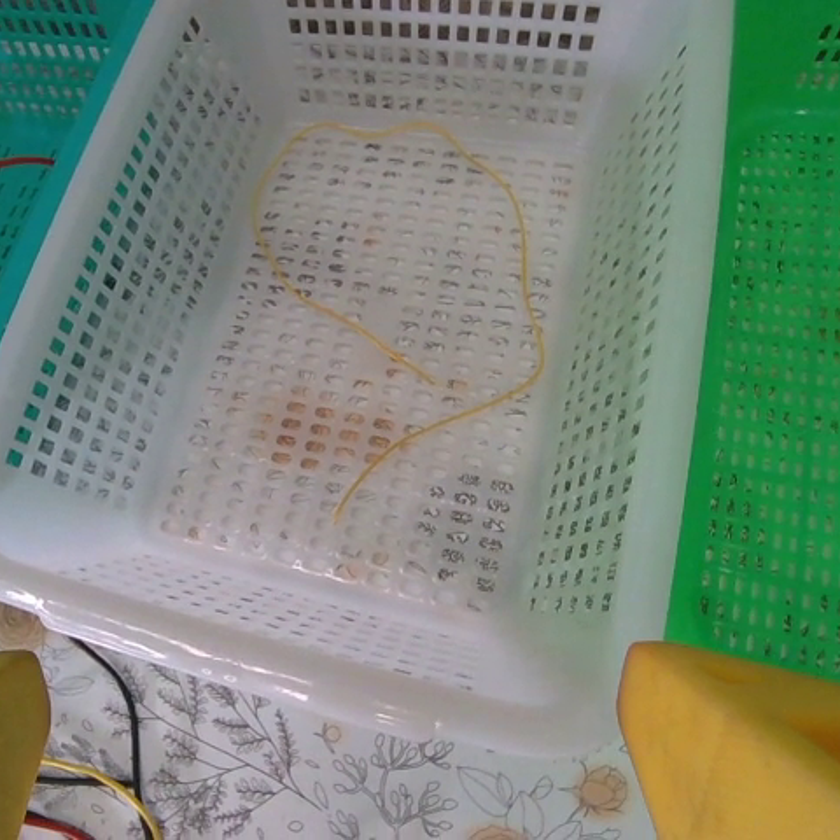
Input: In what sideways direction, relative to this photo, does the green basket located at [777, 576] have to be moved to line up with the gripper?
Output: left
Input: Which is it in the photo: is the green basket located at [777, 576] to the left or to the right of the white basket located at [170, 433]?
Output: right
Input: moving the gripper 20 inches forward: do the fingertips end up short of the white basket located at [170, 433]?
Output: No
